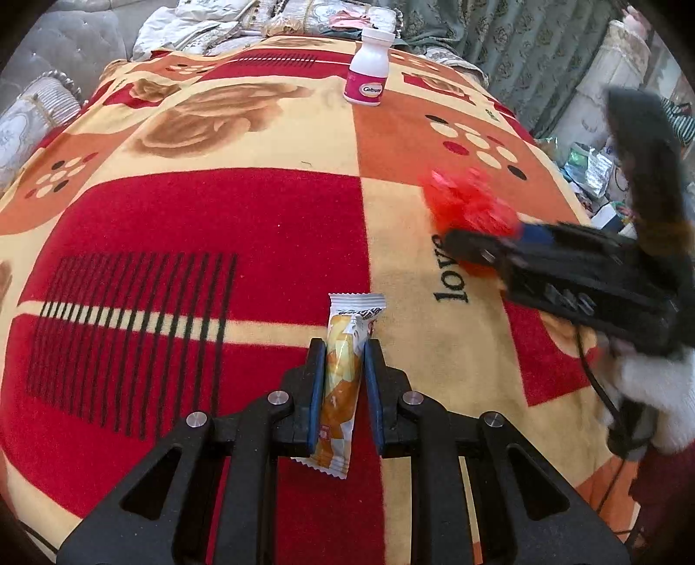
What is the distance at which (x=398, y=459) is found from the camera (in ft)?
0.351

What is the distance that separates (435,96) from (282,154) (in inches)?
13.83

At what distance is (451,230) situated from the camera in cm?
15.5

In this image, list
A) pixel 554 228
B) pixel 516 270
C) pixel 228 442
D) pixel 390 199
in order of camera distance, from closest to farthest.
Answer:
1. pixel 228 442
2. pixel 516 270
3. pixel 554 228
4. pixel 390 199

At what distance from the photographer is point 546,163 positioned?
35.4 cm

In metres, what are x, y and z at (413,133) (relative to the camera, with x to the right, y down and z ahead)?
(0.078, -0.169, 0.260)

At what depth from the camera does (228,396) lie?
10.8cm

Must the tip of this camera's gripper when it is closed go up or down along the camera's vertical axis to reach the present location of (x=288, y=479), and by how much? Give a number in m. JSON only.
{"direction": "down", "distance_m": 0.052}

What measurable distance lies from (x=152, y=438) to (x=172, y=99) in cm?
39.1

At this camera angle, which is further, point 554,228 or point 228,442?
point 554,228

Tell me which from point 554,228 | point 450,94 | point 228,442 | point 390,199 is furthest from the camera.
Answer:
point 450,94

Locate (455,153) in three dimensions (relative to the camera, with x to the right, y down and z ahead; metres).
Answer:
(0.124, -0.147, 0.257)

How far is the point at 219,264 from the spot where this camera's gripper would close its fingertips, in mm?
85

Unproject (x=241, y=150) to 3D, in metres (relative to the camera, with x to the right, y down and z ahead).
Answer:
(-0.087, -0.113, 0.195)

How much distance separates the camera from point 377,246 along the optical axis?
16.9 cm

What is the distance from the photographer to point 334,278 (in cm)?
15.1

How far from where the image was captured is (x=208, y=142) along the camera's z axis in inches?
7.69

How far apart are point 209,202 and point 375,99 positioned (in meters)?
0.249

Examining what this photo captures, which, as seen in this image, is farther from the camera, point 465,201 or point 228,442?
point 465,201

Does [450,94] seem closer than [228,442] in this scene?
No

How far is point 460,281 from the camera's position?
168mm

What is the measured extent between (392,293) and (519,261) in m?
0.076

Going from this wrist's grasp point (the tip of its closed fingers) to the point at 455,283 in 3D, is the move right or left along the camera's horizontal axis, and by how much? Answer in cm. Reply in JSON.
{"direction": "right", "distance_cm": 7.3}

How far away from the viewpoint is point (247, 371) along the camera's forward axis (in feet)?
0.381

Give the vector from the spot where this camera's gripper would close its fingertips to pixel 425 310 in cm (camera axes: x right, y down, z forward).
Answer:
(4.8, -2.0, 2.2)

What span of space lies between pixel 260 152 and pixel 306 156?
0.128ft

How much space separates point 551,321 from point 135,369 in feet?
0.929
